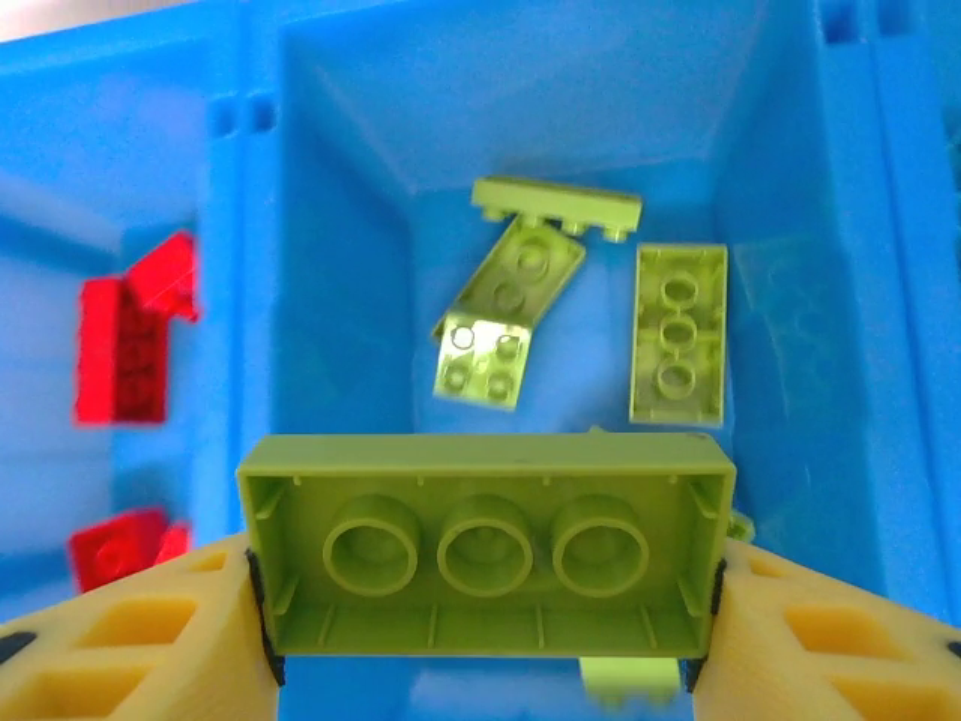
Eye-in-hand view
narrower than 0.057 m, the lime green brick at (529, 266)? Yes.
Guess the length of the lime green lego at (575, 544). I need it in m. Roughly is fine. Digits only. 0.06
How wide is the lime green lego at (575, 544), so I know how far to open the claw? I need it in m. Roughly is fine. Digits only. 0.03
